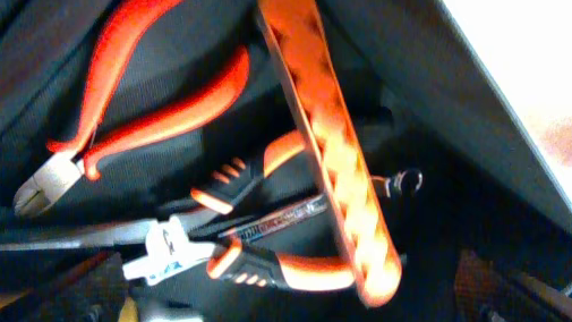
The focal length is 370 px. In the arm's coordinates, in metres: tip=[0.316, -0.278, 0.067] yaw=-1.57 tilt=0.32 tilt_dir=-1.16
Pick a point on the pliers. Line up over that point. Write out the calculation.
Pliers: pixel (190, 113)
Spot straight below the gripper: (246, 171)
Offset right in the image ≈ -0.021 m
Offset up in the image ≈ 0.026 m
Image right, in the arm's axes = (cos(yaw), sin(yaw)) = (cos(-1.57), sin(-1.57)) = (0.001, -1.000)
Image up, in the arm's axes = (-sin(yaw), cos(yaw)) = (1.000, 0.001)
Move = offset right × image right + offset up × image up = -0.021 × (0.001, -1.000) + 0.026 × (1.000, 0.001) = (0.026, 0.021) m
New position = tip + move = (0.316, -0.278) + (0.026, 0.021) = (0.342, -0.257) m
Length of the move = √(0.026² + 0.021²) = 0.033 m
Already lined up (within 0.02 m)? 0.033 ≥ 0.02, so no
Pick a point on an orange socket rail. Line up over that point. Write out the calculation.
Orange socket rail: pixel (290, 20)
Spot straight below the gripper: (246, 171)
Offset right in the image ≈ 0.014 m
Offset up in the image ≈ 0.061 m
Image right, in the arm's axes = (cos(yaw), sin(yaw)) = (cos(-1.57), sin(-1.57)) = (0.001, -1.000)
Image up, in the arm's axes = (-sin(yaw), cos(yaw)) = (1.000, 0.001)
Move = offset right × image right + offset up × image up = 0.014 × (0.001, -1.000) + 0.061 × (1.000, 0.001) = (0.061, -0.014) m
New position = tip + move = (0.316, -0.278) + (0.061, -0.014) = (0.377, -0.292) m
Length of the move = √(0.061² + (-0.014)²) = 0.063 m
Already lined up (within 0.02 m)? 0.063 ≥ 0.02, so no
